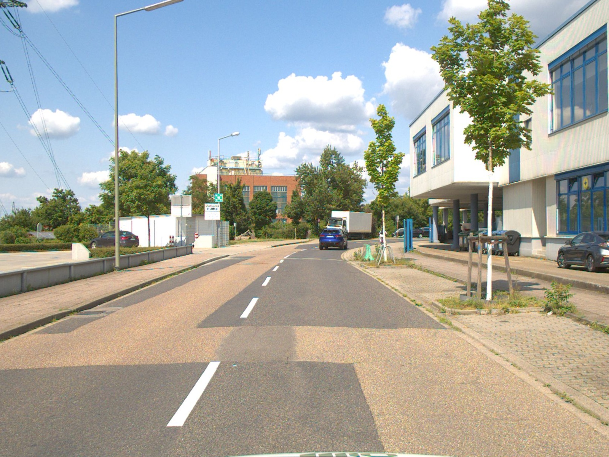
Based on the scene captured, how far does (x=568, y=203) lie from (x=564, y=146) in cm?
266

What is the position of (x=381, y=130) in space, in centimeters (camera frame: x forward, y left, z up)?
(2616, -330, 399)

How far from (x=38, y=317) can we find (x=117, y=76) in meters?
12.6

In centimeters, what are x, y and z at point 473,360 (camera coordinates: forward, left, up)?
(707, -195, -145)

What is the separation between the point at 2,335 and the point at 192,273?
1295 centimetres

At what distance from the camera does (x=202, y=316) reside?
10.4 metres

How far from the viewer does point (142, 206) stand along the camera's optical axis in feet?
108

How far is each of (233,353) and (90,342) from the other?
2.28 m

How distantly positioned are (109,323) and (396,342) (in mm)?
4779

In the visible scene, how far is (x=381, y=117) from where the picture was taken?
86.3ft

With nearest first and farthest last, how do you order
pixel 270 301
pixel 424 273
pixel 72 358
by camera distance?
pixel 72 358 < pixel 270 301 < pixel 424 273

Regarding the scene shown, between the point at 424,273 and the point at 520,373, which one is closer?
the point at 520,373

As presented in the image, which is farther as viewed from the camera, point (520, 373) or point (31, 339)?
point (31, 339)

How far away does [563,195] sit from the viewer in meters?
29.9

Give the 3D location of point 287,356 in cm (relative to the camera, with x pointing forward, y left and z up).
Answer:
(706, 19, -139)

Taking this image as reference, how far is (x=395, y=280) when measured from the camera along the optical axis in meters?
18.8

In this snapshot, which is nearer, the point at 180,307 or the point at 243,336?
the point at 243,336

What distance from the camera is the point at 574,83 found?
28156 millimetres

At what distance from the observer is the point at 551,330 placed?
909 centimetres

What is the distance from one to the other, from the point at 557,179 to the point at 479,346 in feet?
81.5

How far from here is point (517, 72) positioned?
477 inches

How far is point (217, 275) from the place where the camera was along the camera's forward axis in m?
20.5

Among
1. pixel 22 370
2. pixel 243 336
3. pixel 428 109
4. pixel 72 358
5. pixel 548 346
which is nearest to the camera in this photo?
pixel 22 370
